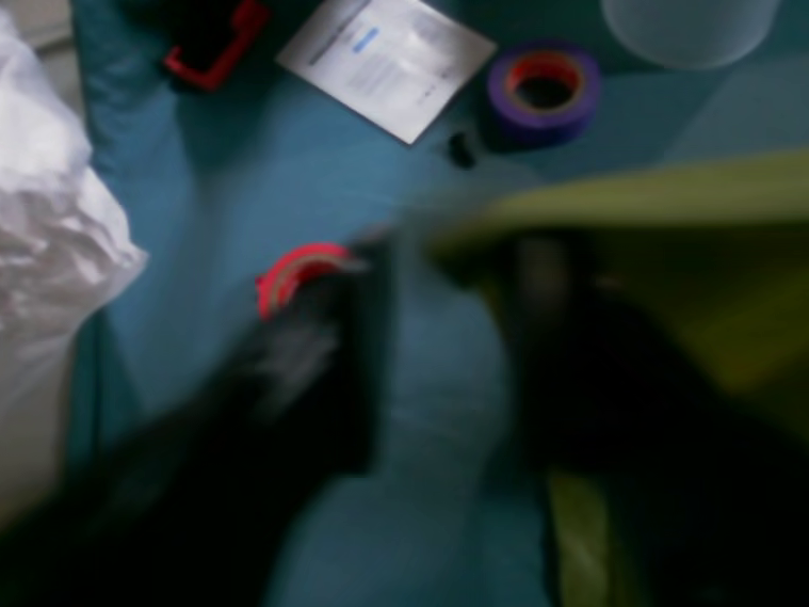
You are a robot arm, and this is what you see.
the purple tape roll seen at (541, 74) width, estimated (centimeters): 5.3
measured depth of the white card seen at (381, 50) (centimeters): 30.4
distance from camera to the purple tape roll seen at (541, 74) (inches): 11.1
